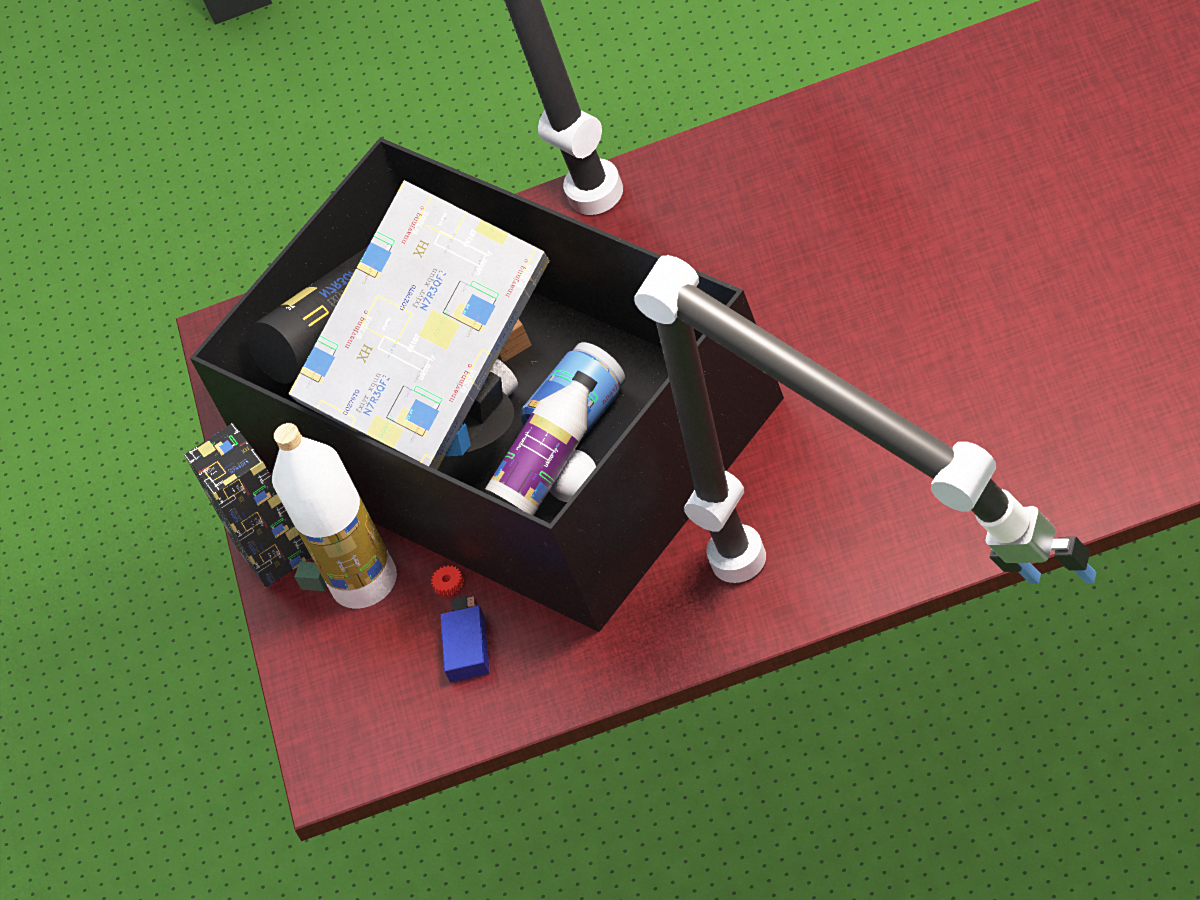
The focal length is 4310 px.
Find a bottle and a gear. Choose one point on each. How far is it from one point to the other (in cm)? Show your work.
Bottle: at (543, 446), depth ≈ 532.3 cm
Gear: at (450, 577), depth ≈ 540.3 cm
Difference across the image ≈ 20.2 cm
Depth difference = 540.3 - 532.3 = 8.0 cm
Distance = √(difference across the image² + depth difference²) = √(20.2² + 8.0²) = 21.7 cm
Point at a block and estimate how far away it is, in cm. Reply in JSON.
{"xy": [309, 577], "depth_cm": 543.6}
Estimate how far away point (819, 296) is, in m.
5.530
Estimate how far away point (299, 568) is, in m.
5.450
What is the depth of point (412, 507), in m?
5.369
